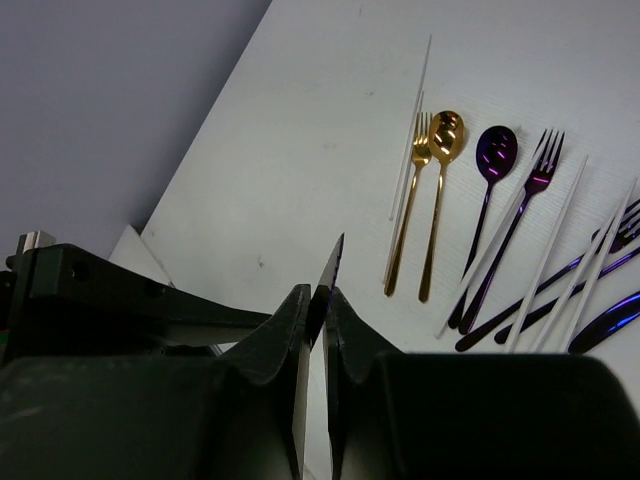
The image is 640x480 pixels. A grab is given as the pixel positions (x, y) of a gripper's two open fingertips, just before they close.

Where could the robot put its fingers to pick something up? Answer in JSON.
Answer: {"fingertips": [[423, 132], [472, 144]]}

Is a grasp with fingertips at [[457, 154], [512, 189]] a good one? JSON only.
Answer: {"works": false, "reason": "slips"}

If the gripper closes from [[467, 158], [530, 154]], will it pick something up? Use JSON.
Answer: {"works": true}

